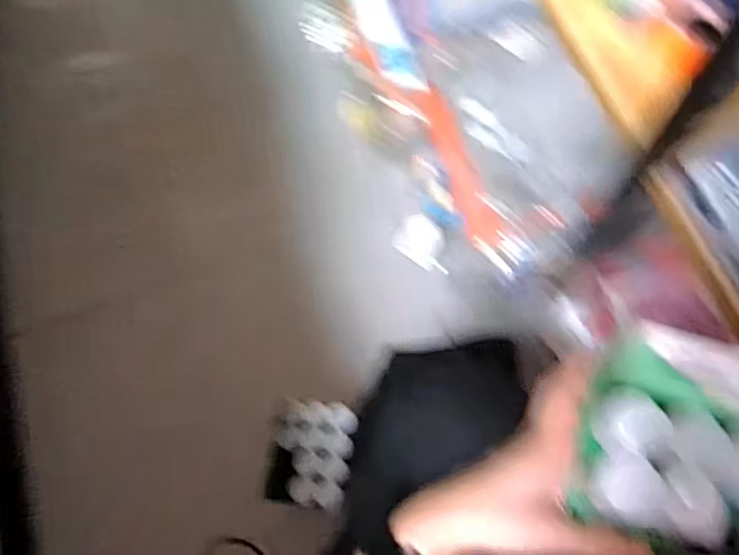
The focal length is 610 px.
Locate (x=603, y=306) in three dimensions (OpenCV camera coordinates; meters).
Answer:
(0.298, 0.036, 0.752)

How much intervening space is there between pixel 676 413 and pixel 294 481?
0.57m

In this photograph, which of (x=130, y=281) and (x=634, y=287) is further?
(x=130, y=281)

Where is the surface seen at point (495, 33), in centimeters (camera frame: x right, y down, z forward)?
(17.0, -32.7, 78.3)

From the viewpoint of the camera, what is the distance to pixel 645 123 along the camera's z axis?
575 millimetres

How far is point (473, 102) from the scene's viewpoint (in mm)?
760

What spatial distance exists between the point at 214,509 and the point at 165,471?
0.356ft

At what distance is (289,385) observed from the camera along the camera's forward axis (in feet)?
4.10

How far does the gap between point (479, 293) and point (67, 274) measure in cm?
69.1

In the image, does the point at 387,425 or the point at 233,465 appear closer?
the point at 387,425

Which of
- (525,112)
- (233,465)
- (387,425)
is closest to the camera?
(387,425)

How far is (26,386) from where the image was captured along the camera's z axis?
98.9 cm

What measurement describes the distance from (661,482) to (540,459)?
86 mm

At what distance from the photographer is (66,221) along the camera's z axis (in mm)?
1212

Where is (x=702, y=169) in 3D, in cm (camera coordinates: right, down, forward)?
(30.5, -9.9, 52.6)

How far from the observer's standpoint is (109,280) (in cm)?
110.8

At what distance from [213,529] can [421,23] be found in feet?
2.87

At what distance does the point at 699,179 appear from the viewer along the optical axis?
531 mm

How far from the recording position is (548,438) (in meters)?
0.38

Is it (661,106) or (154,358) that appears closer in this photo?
(661,106)

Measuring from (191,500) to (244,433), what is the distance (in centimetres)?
14.6

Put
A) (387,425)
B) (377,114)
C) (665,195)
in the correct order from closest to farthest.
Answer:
(387,425), (665,195), (377,114)

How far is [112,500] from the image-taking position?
973 millimetres
